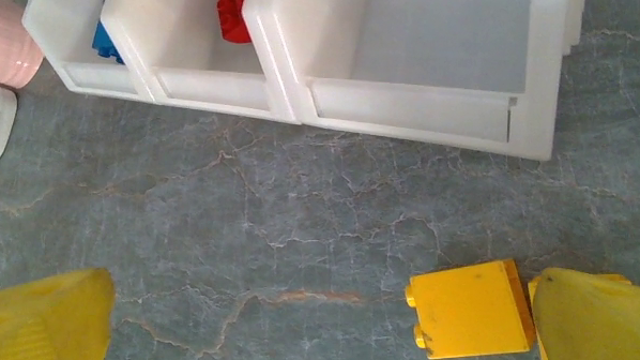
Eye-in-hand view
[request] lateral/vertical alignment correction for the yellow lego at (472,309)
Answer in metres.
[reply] 0.057m to the right, then 0.059m down
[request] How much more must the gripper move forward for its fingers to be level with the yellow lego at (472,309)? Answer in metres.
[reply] 0.046m
